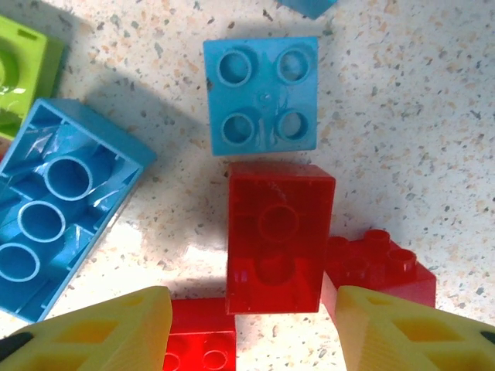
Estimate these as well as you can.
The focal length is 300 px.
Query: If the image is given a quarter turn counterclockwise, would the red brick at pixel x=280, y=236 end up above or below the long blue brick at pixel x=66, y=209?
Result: above
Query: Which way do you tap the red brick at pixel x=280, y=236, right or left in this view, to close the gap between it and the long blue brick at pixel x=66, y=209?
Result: left
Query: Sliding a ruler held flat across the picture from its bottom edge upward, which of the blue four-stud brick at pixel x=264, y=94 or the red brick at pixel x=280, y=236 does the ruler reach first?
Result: the red brick
